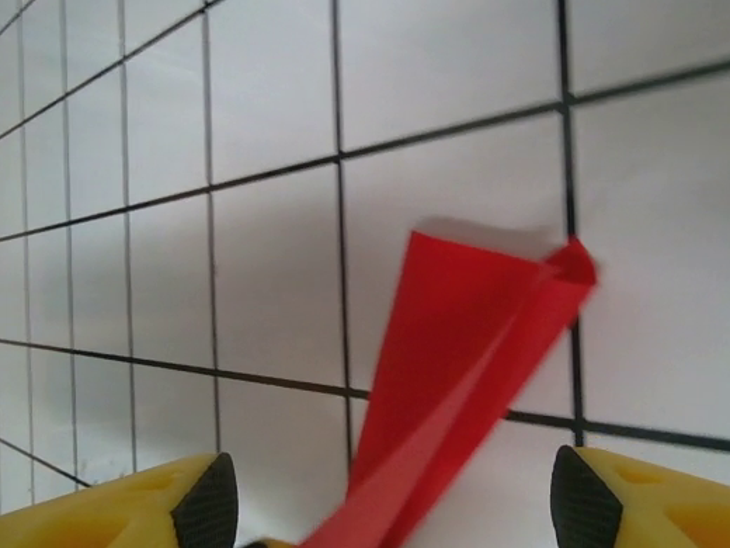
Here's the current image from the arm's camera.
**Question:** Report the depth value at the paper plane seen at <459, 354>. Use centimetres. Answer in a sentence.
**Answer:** The paper plane seen at <459, 354> has a depth from the camera of 19.6 centimetres.

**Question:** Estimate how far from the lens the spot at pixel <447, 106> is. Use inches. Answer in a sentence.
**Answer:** The spot at pixel <447, 106> has a depth from the camera of 7.9 inches.

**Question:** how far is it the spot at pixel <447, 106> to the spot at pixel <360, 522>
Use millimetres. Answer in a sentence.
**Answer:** A string stretched from the spot at pixel <447, 106> to the spot at pixel <360, 522> would measure 160 millimetres.

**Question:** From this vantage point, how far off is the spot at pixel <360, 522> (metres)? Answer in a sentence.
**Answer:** The spot at pixel <360, 522> is at a depth of 0.213 metres.

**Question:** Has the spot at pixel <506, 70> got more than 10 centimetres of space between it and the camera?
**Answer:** Yes

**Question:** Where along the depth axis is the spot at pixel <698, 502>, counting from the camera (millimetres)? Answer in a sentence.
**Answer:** The spot at pixel <698, 502> has a depth from the camera of 69 millimetres.

